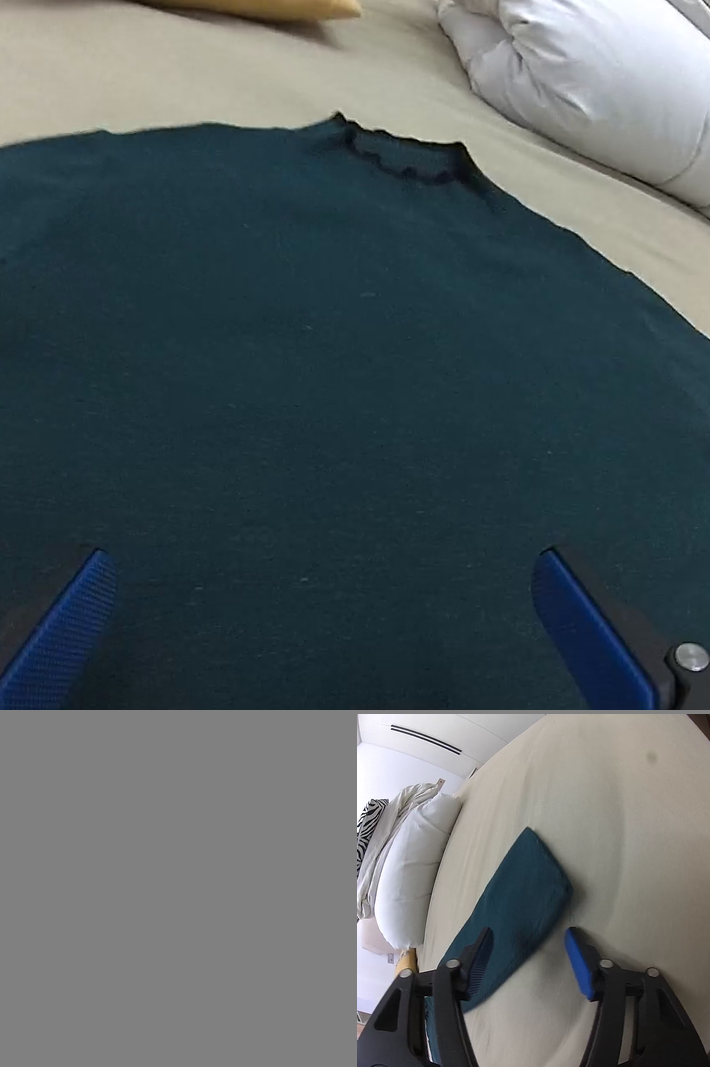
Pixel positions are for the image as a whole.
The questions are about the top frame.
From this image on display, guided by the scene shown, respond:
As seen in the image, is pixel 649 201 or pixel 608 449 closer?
pixel 608 449

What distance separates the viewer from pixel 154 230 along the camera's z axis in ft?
0.719

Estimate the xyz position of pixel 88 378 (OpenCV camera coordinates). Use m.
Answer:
(-0.097, 0.007, 0.164)

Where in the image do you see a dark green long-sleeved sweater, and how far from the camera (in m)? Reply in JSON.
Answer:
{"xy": [289, 358], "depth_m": 0.203}

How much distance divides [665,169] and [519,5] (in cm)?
25.5

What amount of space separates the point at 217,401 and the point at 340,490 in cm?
5.6

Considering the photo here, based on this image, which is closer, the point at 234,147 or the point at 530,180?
the point at 234,147

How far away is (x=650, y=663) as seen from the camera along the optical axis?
6.2cm

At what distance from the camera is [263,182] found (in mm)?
269

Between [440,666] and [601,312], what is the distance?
0.829 feet

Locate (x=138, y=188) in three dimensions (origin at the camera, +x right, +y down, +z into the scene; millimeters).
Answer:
(-110, -89, 233)

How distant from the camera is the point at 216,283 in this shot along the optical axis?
21.3 centimetres

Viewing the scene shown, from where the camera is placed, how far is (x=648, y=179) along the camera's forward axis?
0.523 metres

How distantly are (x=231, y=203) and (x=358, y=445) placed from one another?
143 mm

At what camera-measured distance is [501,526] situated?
7.40 inches

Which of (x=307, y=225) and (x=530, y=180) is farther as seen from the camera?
(x=530, y=180)

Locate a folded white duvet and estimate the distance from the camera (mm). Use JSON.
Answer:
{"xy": [610, 70], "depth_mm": 396}

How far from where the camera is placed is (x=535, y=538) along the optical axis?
0.189m

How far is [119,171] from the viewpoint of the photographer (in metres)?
0.237
